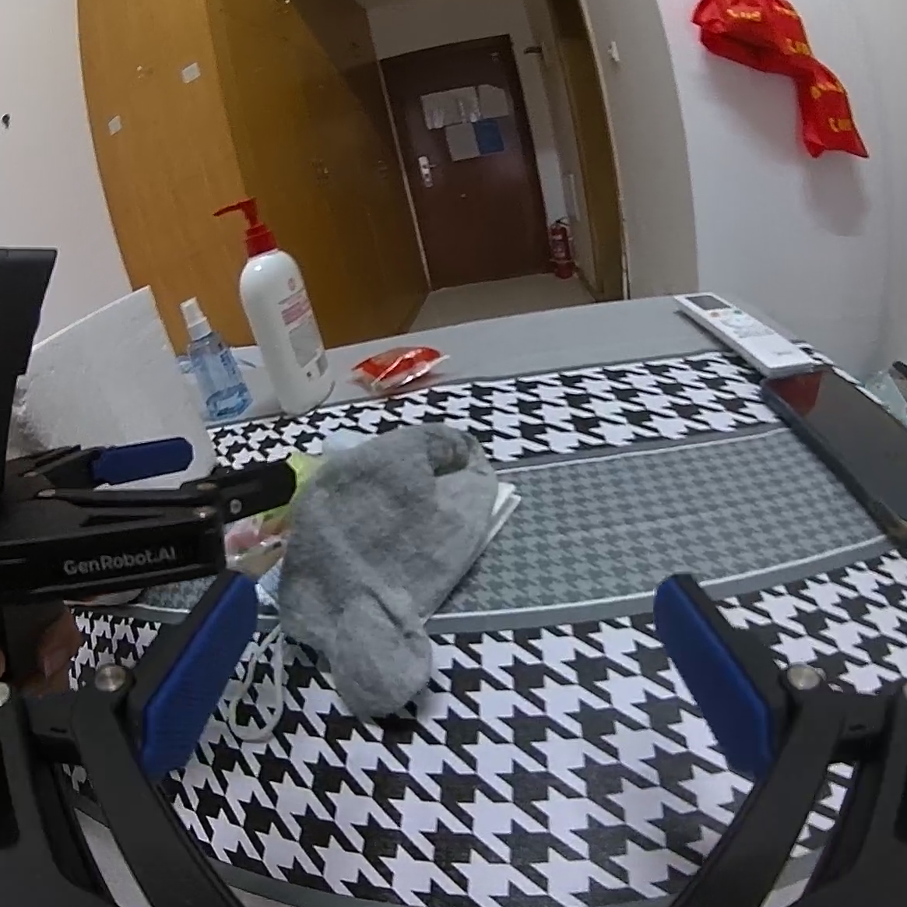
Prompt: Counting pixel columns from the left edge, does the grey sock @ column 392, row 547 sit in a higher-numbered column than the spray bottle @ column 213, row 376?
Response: Yes.

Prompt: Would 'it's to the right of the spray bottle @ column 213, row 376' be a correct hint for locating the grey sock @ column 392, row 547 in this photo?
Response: Yes.

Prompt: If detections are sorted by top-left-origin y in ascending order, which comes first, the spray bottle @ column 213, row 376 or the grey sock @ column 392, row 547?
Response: The spray bottle.

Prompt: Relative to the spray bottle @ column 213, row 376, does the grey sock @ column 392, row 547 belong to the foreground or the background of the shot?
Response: The foreground.

